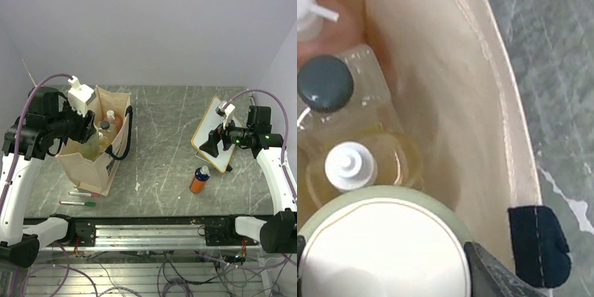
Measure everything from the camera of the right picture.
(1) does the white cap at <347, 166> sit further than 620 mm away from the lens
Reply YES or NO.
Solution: NO
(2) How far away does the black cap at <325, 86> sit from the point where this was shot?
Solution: About 298 mm
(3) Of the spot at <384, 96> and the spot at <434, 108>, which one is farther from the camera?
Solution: The spot at <434, 108>
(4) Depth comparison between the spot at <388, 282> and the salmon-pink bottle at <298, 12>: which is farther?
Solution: The salmon-pink bottle at <298, 12>
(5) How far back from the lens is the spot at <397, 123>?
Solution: About 341 mm
